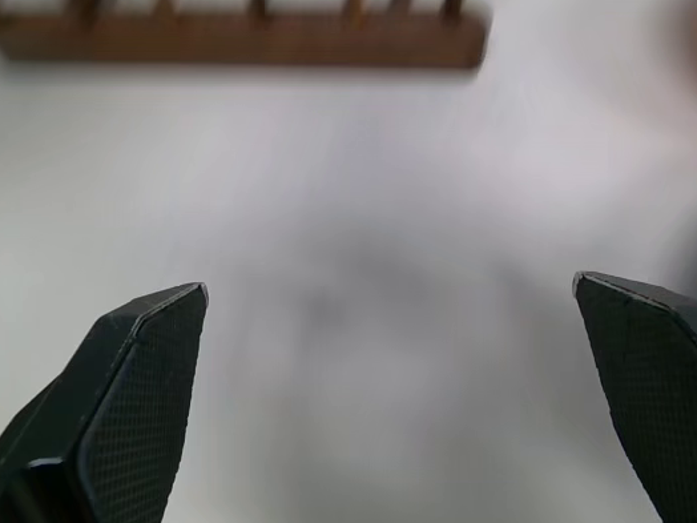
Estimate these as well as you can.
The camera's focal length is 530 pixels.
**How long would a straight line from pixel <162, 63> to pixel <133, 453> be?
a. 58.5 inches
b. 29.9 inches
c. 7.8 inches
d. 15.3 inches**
c

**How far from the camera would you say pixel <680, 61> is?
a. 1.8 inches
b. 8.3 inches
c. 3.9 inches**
b

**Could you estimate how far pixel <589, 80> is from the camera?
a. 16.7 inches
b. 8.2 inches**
b

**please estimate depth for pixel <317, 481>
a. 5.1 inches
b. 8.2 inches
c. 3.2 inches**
a

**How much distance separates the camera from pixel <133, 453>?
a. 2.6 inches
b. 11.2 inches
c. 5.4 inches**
a

